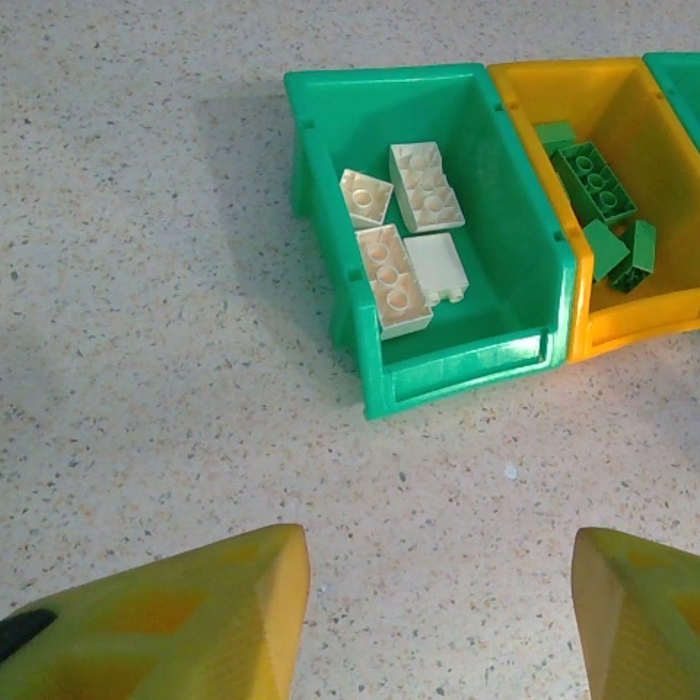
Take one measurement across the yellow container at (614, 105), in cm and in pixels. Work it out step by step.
Physical size ≈ 18.3 cm
Edge pixels: (591, 60), (665, 333)
Apparent size = sqrt((665 - 591)^2 + (333 - 60)^2) = 283 px
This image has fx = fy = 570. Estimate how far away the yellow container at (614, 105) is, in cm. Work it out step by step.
Depth = focal length * physical size / apparent size = 570 * 18.3 / 283 = 36.9 cm
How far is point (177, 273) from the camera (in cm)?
32.2
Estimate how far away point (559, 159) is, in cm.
39.1
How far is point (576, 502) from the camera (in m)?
0.328
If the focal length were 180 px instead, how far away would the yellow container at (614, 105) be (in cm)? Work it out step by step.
Depth = focal length * physical size / apparent size = 180 * 18.3 / 283 = 11.6 cm
